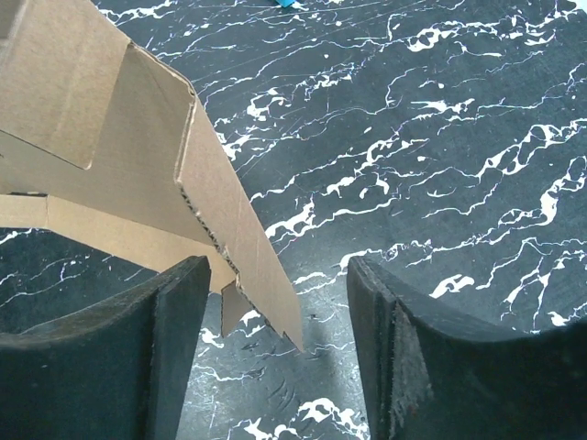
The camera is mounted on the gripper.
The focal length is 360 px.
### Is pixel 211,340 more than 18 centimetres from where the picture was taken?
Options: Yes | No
Yes

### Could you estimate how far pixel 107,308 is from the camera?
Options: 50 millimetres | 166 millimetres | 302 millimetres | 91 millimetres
91 millimetres

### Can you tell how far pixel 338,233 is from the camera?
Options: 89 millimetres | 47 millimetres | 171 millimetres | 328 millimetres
328 millimetres

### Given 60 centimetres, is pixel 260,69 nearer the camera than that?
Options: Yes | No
Yes

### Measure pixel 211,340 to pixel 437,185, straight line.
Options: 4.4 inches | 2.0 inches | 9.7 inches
9.7 inches

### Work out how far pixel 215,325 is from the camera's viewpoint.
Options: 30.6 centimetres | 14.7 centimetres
30.6 centimetres

